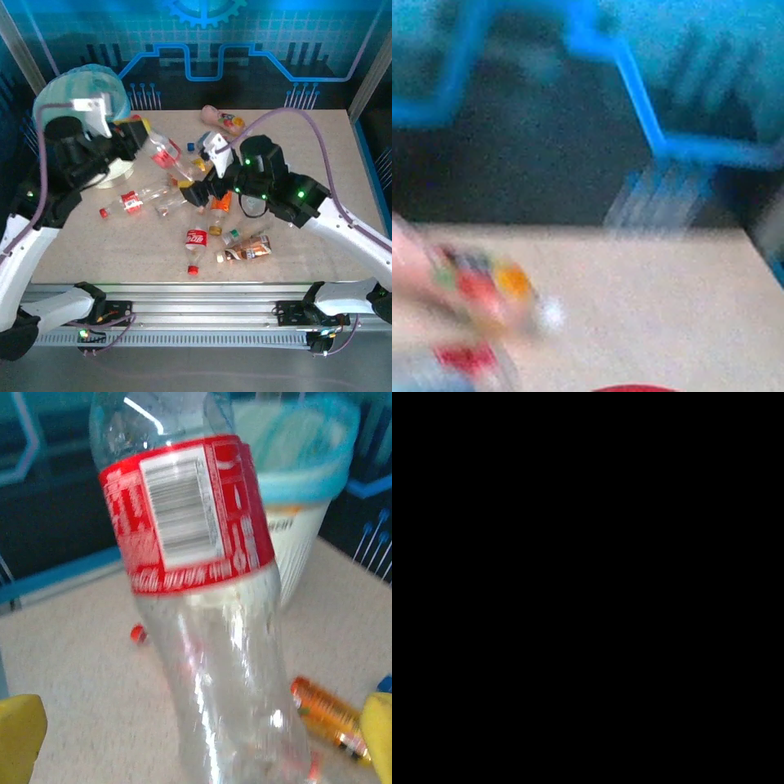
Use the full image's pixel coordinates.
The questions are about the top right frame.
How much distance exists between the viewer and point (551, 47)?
0.67m

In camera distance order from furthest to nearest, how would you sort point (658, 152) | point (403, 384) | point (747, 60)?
1. point (658, 152)
2. point (747, 60)
3. point (403, 384)

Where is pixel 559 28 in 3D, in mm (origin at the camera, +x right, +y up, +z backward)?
(-26, 155, -655)

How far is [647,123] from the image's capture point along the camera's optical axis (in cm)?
79.1

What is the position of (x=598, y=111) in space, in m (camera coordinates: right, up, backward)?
(0.012, 0.090, -0.746)

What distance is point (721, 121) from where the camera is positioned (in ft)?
2.75

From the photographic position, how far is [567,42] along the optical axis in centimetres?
66.9

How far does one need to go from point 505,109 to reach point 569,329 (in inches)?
9.47

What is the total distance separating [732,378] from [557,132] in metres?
0.34

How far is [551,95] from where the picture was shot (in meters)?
0.71

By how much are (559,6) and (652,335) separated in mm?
377

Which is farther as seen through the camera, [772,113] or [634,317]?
[772,113]

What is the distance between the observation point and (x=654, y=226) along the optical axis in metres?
0.93

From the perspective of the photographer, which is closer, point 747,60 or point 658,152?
point 747,60

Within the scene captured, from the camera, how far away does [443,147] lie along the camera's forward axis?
70.2 cm

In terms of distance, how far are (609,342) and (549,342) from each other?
2.81 inches

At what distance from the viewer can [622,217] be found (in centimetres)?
89.1
